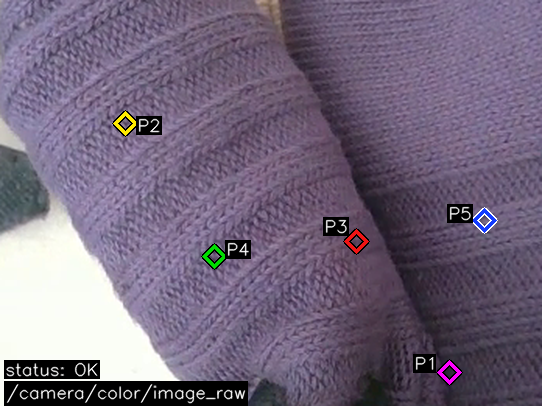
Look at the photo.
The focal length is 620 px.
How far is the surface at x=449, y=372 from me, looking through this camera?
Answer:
About 9.6 centimeters.
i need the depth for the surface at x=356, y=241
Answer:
About 8.9 centimeters.
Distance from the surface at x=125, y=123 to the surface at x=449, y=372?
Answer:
About 6.3 centimeters.
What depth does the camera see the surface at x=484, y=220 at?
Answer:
About 9.3 centimeters.
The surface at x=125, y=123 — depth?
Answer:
About 8.9 centimeters.
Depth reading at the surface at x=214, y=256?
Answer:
About 8.7 centimeters.
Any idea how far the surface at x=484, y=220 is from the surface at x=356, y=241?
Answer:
About 2.1 centimeters.
